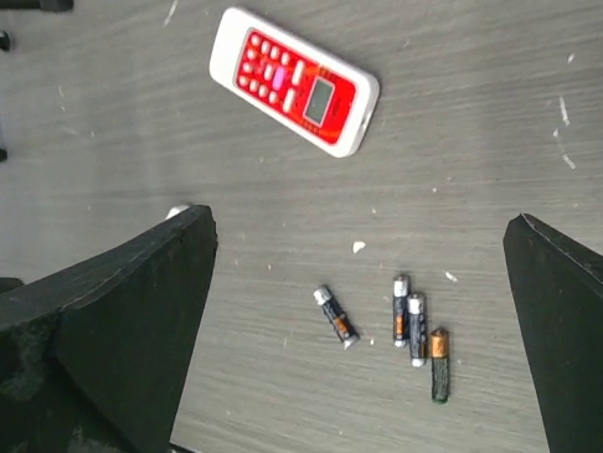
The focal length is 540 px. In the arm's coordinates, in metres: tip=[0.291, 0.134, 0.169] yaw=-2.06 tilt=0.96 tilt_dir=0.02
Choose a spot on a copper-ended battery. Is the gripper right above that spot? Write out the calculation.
Copper-ended battery: pixel (438, 339)
Going straight down, the gripper lands at: (536, 170)
Error right in the image ≈ -0.052 m
Error up in the image ≈ -0.101 m
Image right, in the arm's axes = (cos(yaw), sin(yaw)) = (cos(-2.06), sin(-2.06)) = (-0.470, -0.883)
Image up, in the arm's axes = (-sin(yaw), cos(yaw)) = (0.883, -0.470)
Move = error right · image right + error up · image up = -0.052 · (-0.470, -0.883) + (-0.101) · (0.883, -0.470) = (-0.065, 0.093) m
Goal = tip + move = (0.291, 0.134) + (-0.065, 0.093) = (0.226, 0.227) m
Length of the move = √((-0.065)² + 0.093²) = 0.113 m
Lined up (within 0.02 m)? 0.113 ≥ 0.02, so no
